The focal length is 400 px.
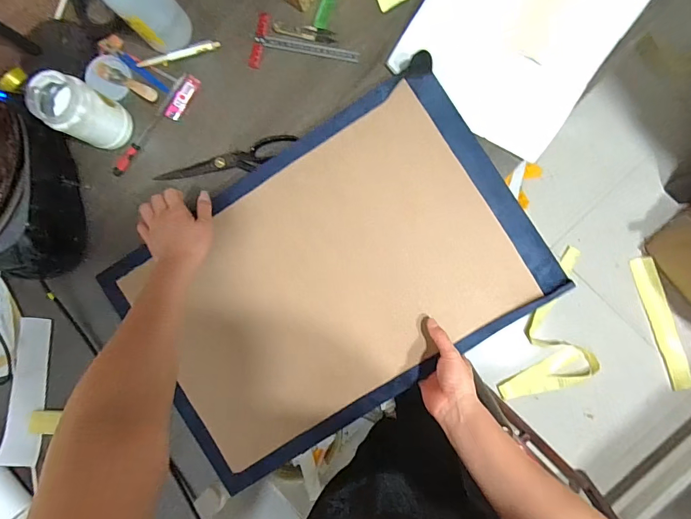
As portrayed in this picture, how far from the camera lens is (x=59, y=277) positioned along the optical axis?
2.085ft

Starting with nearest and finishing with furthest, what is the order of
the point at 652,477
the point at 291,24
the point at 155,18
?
the point at 155,18 → the point at 291,24 → the point at 652,477

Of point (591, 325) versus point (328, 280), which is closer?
point (328, 280)

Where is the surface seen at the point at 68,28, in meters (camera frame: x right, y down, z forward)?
(-0.435, -0.364, 0.628)

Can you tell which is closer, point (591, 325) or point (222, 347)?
point (222, 347)

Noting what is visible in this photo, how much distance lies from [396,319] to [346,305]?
7.8cm

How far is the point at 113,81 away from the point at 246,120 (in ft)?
0.734

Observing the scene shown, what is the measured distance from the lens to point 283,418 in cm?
61.2

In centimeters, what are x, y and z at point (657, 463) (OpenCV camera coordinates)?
(94.3, 61.5, 120.7)

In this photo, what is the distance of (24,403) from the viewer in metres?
0.675

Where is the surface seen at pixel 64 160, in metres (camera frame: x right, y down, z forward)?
(-0.446, -0.157, 0.634)

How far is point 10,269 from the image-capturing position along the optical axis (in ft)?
2.030

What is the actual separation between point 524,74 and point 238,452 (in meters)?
0.709

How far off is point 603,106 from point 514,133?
32.79 inches

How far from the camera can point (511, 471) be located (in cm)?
42.5

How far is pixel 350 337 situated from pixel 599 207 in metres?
1.044

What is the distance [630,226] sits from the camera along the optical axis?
1.230 m

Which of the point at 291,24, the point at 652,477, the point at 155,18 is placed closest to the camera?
the point at 155,18

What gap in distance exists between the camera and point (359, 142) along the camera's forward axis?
1.909 feet

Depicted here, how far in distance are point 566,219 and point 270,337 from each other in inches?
41.41

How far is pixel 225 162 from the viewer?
621 mm

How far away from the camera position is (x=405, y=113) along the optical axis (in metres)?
0.578

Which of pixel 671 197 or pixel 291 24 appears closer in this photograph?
pixel 291 24
